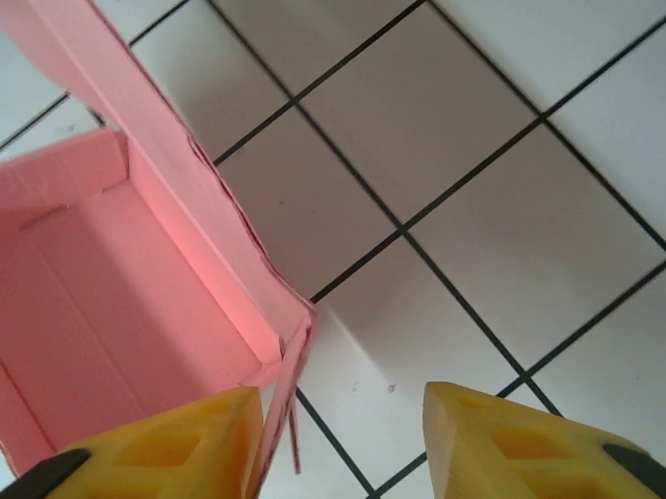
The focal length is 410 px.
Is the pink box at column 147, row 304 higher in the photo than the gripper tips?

Yes.

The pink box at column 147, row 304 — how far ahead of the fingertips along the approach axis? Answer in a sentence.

To be level with the pink box at column 147, row 304, the gripper must still advance 12.4 centimeters.

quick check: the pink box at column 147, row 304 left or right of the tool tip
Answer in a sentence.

Horizontally, the pink box at column 147, row 304 is offset from the gripper to the left.

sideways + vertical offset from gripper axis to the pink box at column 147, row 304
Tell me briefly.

Move 10.6 centimeters left and 5.5 centimeters down.

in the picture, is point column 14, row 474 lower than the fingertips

Yes.

